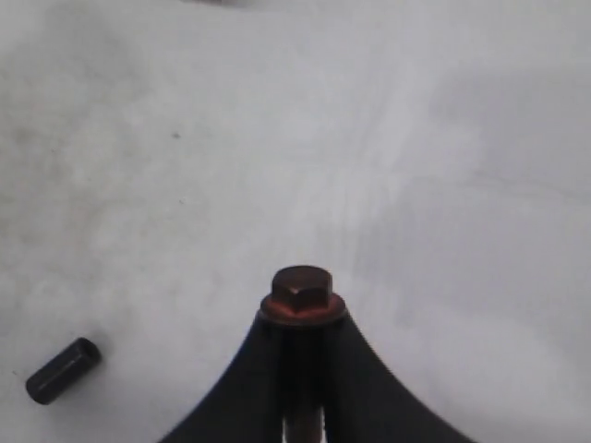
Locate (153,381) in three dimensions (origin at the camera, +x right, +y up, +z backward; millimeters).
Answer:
(-80, -99, -252)

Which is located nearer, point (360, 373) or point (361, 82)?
point (360, 373)

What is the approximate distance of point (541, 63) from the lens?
10.84 inches

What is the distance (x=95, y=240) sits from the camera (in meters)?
0.270

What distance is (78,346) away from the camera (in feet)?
0.827

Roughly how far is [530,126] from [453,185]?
5.8cm

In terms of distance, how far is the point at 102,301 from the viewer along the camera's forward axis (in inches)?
10.42

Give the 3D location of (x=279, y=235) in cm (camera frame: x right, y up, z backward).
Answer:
(-1.1, -2.0, -26.2)

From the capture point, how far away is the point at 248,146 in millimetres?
277

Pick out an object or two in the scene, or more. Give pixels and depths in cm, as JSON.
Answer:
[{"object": "bolt", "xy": [301, 293], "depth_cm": 9.5}]

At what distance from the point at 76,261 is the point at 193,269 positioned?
6.9 centimetres

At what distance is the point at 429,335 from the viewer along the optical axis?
251 mm

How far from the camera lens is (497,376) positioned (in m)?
0.248

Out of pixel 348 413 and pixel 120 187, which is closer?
pixel 348 413

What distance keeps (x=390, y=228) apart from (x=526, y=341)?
3.75 inches

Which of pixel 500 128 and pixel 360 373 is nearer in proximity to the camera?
pixel 360 373

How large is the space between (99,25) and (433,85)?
0.693ft

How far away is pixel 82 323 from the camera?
0.262 metres
